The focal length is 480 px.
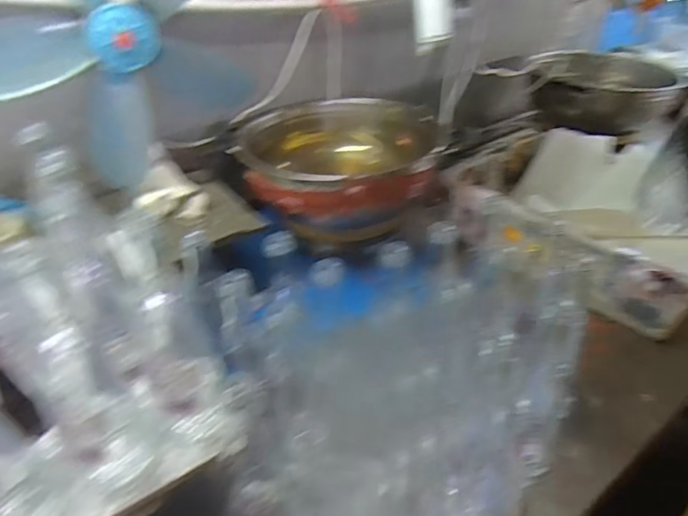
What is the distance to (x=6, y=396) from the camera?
36.4cm

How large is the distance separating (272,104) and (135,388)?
0.610 m

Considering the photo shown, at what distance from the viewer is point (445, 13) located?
59.9cm

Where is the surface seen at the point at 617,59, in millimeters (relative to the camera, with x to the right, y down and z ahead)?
(633, -460, 1117)

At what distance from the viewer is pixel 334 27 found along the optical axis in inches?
33.78

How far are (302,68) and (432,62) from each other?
0.886 ft

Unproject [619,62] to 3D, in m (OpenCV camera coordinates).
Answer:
(0.636, -0.450, 1.116)

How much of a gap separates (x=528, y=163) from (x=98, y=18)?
0.761 meters

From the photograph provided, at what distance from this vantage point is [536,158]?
93.7 centimetres

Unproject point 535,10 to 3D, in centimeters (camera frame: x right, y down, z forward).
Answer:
(45.2, -58.4, 114.2)

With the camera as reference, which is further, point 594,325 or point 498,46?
point 498,46

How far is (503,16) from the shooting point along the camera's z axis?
1141 mm

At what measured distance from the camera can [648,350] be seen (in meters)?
0.653

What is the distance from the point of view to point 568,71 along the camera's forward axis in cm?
102.9

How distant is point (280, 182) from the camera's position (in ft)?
2.331

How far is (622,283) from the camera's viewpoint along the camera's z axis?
2.125 feet

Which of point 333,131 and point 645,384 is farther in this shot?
point 333,131

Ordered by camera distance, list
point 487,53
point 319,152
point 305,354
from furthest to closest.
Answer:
point 487,53
point 319,152
point 305,354

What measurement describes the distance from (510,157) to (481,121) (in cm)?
44.5

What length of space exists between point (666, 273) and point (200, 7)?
731 millimetres

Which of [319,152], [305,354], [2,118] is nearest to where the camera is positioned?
[305,354]

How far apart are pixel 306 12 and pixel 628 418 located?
76.3cm

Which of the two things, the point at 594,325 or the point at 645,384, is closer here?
the point at 645,384
